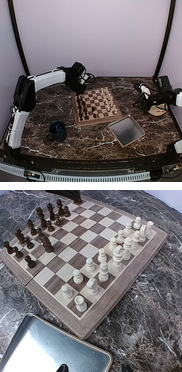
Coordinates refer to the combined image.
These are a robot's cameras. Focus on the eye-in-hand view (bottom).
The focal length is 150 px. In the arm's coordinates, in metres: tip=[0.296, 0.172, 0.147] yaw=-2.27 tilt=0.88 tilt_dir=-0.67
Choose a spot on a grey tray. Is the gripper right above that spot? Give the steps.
Grey tray: at (41, 364)
Spot straight below the gripper: (97, 365)
Error right in the picture: about -0.094 m
Error up in the picture: about -0.003 m
Picture right, in the arm's axes = (cos(yaw), sin(yaw)) = (cos(-2.27), sin(-2.27)) = (-0.644, -0.765)
Picture up, in the arm's axes = (-sin(yaw), cos(yaw)) = (0.765, -0.644)
Move = error right * picture right + error up * picture up = -0.094 * (-0.644, -0.765) + (-0.003) * (0.765, -0.644) = (0.058, 0.074) m
New position = tip + move = (0.296, 0.172) + (0.058, 0.074) = (0.354, 0.246) m
Distance to move = sqrt(0.058^2 + 0.074^2) = 0.094 m
Lined up (within 0.02 m)? 0.094 >= 0.02, so no
